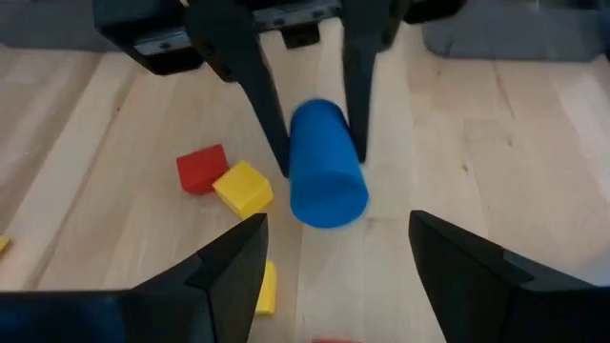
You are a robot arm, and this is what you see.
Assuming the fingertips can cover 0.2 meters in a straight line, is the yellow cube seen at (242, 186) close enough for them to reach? Yes
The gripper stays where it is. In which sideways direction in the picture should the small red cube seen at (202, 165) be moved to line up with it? Right
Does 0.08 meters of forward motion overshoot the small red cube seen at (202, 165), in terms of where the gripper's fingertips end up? No
